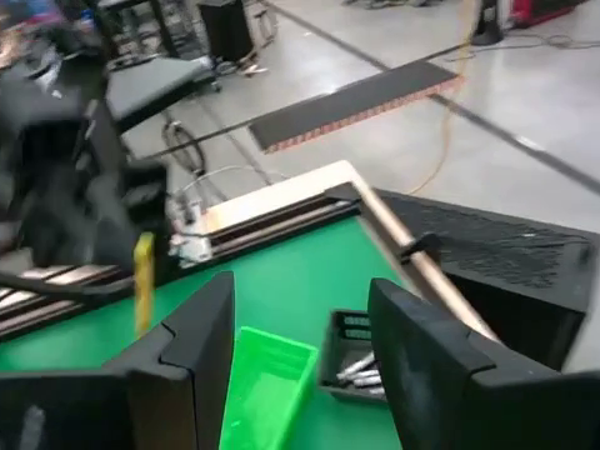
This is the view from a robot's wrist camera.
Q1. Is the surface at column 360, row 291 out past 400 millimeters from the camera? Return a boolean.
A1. true

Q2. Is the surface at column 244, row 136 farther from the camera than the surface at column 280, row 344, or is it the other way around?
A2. surface at column 244, row 136

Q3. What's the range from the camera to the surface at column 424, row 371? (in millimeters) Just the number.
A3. 76

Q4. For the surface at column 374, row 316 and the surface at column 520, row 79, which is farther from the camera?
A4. surface at column 520, row 79

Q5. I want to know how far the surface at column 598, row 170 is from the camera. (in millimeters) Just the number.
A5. 2027

